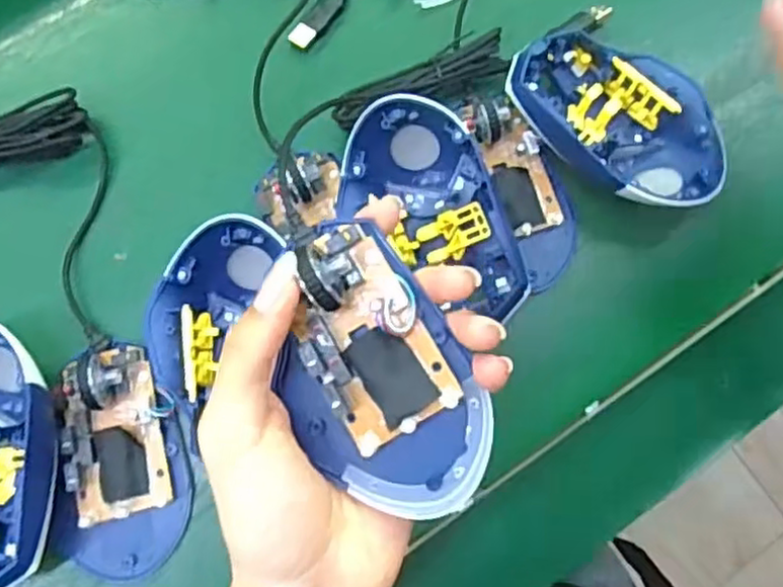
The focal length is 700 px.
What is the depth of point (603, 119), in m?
0.360
